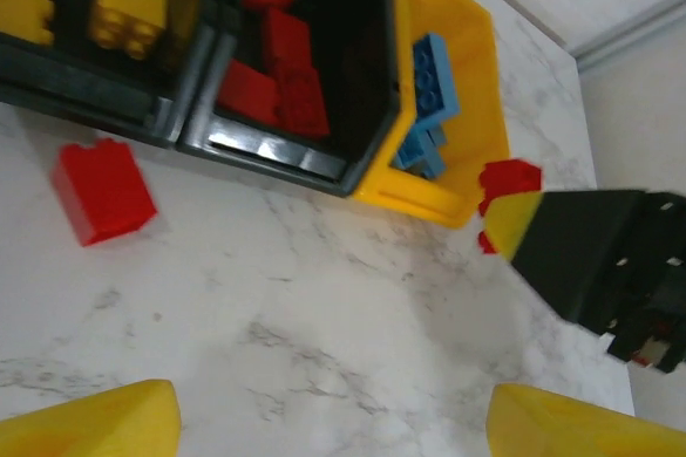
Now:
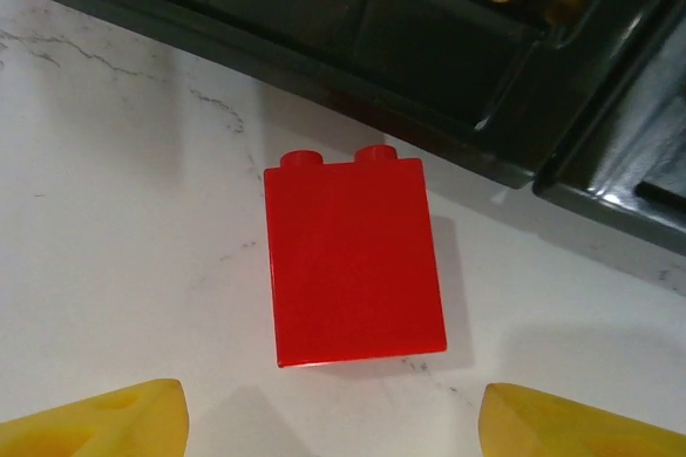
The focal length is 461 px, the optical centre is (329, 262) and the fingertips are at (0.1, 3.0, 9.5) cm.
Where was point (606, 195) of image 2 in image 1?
[202, 147]
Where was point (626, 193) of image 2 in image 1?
[209, 147]
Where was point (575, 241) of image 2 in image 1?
[200, 170]
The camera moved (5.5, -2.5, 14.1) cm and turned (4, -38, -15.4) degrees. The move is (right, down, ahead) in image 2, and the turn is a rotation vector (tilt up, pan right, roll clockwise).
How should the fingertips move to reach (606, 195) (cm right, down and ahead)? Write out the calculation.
In image 1: (202, 147)
Lens distortion: too large to triangulate
Depth: about 8.9 cm
Right of the camera = (x - centre x) * depth / focal length = (606 - 329) * 8.9 / 461 = 5.3 cm
Down from the camera = (y - centre y) * depth / focal length = (195 - 262) * 8.9 / 461 = -1.3 cm
Offset = (right, down, depth) - fingertips = (5.3, -1.3, 8.9) - (0.1, 3.0, 9.5) = (5.2, -4.3, -0.6) cm
Between the fingers? no
